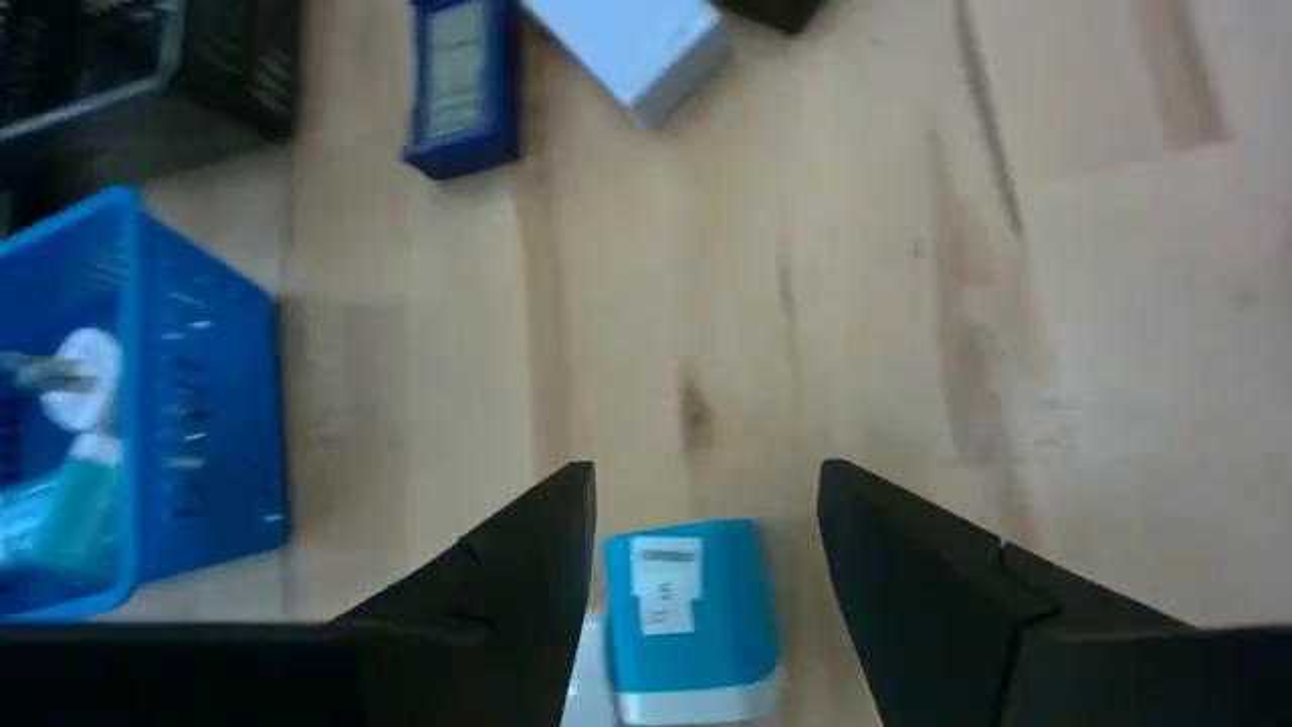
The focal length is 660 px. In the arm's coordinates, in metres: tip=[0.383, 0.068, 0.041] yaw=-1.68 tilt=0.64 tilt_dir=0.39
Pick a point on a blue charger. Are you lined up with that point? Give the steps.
Blue charger: pixel (465, 134)
Going straight down, the gripper lands at: (769, 490)
Gap right in the picture ≈ -0.085 m
Gap up in the picture ≈ 0.105 m
Picture right, in the arm's axes = (cos(yaw), sin(yaw)) = (cos(-1.68), sin(-1.68)) = (-0.109, -0.994)
Picture up, in the arm's axes = (-sin(yaw), cos(yaw)) = (0.994, -0.109)
Move = gap right × picture right + gap up × picture up = -0.085 × (-0.109, -0.994) + 0.105 × (0.994, -0.109) = (0.114, 0.073) m
Target = tip + move = (0.383, 0.068) + (0.114, 0.073) = (0.497, 0.141) m
Distance to move = √(0.114² + 0.073²) = 0.135 m
Lined up (within 0.02 m)? 0.135 ≥ 0.02, so no
